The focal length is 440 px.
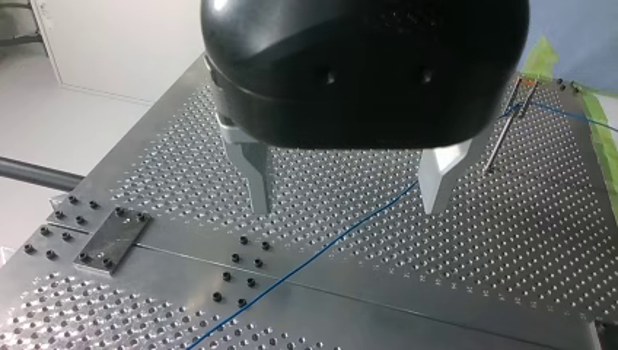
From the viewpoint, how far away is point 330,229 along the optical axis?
618 mm

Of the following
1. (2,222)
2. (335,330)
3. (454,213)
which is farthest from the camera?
(2,222)

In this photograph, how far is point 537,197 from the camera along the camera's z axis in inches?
27.95

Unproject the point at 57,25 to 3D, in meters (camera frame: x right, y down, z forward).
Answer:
(-1.030, -0.656, 1.781)

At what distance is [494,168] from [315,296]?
1.350ft

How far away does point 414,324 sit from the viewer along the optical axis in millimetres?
520

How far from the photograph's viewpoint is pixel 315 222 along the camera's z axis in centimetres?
62.5

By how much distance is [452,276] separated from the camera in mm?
577

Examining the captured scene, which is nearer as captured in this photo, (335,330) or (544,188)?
(335,330)

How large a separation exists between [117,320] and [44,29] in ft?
5.81

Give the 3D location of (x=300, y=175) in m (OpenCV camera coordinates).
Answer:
(-0.021, -0.021, 0.695)

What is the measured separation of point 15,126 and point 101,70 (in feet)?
1.32

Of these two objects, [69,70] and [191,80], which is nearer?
[191,80]

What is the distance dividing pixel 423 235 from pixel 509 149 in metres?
0.30

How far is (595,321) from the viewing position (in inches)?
21.33

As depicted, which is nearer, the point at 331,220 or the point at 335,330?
the point at 335,330

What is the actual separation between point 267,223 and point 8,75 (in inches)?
80.08

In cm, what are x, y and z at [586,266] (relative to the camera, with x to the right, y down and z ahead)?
(37.6, 10.6, 61.2)

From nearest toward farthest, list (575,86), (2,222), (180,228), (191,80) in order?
(180,228), (191,80), (575,86), (2,222)

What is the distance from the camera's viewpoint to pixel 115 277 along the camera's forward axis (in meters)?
0.53

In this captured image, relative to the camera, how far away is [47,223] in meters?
0.58

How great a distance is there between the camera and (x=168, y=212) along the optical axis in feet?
2.02

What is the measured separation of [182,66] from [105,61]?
348mm
